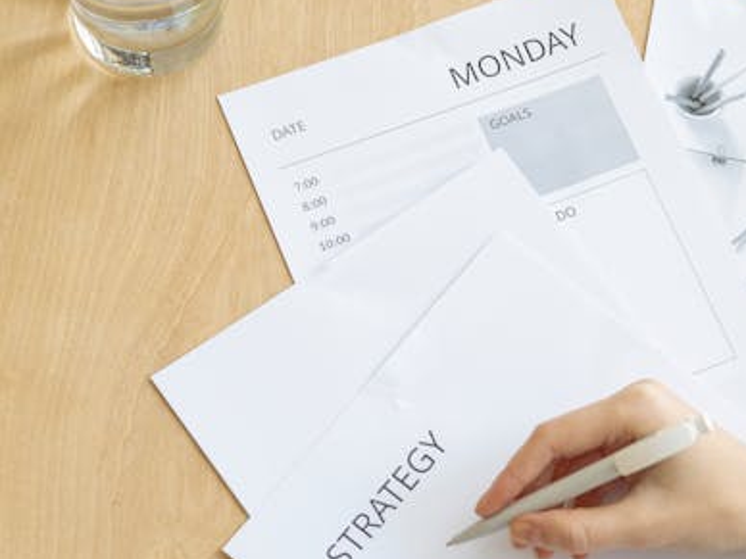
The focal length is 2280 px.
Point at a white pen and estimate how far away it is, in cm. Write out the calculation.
Position in the image: (595, 475)
Edges: (448, 542), (710, 421)
Span in the image = sqrt((710 - 448)^2 + (542 - 421)^2) = 289 px
Real span ≈ 13.3 cm
Distance from the camera = focal length * real span / span in the image = 2280 * 13.3 / 289 = 104.9 cm
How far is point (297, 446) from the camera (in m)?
1.097
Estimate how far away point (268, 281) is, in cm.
112.9
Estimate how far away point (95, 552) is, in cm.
107.7
